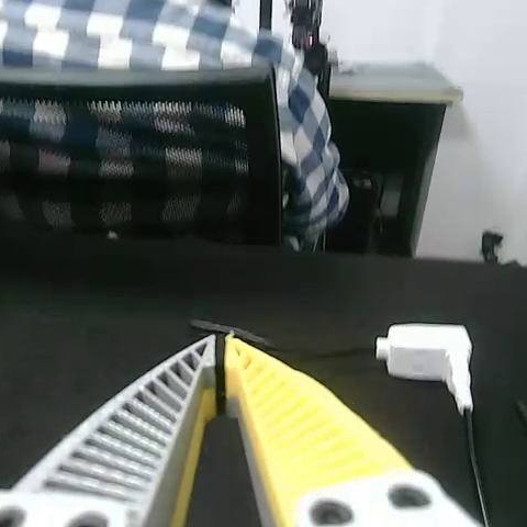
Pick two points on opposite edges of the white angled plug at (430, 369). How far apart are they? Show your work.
True size ≈ 4.7 cm
Edge pixels: (388, 369), (469, 369)
Size in pixels = 469 − 388 = 81 px
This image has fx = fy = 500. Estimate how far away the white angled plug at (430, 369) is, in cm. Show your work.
Distance from the camera = focal length × true size / size in pixels = 500 × 4.7 / 81 = 29.0 cm
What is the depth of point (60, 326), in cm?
35.7
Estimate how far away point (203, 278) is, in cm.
42.0
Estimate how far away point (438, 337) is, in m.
0.31
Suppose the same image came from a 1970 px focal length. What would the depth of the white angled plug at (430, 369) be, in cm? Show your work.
Distance from the camera = focal length × true size / size in pixels = 1970 × 4.7 / 81 = 114.3 cm
